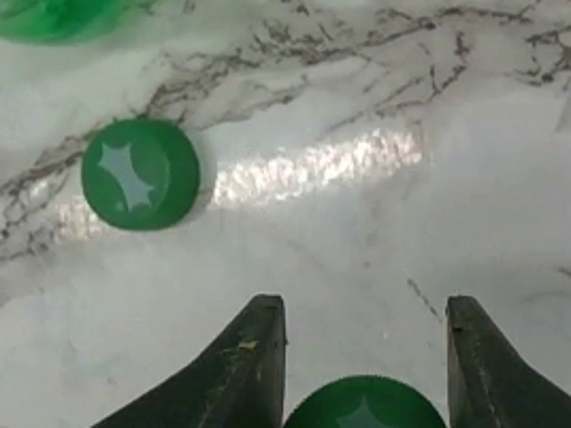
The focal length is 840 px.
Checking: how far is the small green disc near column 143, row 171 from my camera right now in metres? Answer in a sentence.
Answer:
Relative to the camera, the small green disc near column 143, row 171 sits at a depth of 0.213 m.
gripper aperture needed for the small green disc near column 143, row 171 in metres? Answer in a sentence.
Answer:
The small green disc near column 143, row 171 measures 0.031 m across.
